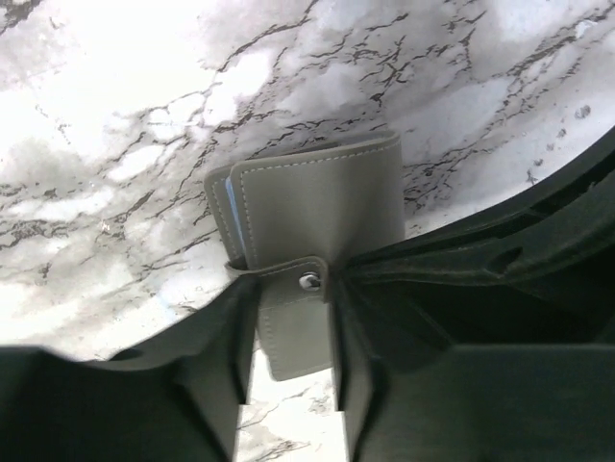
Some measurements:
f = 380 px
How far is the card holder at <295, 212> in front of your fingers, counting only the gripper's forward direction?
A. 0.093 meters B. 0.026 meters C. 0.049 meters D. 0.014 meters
D.

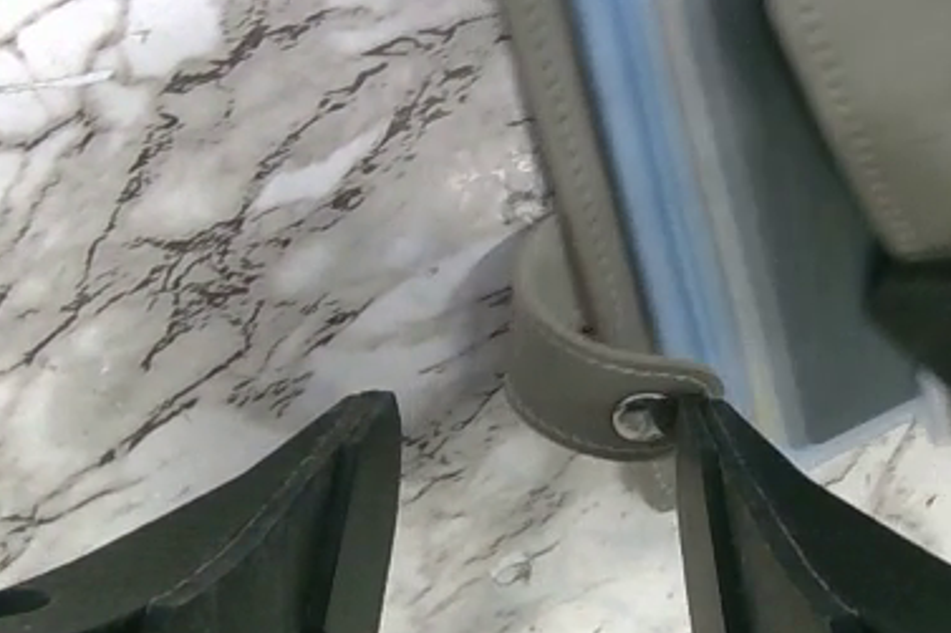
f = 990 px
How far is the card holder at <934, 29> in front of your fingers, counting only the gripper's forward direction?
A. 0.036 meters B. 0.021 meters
A.

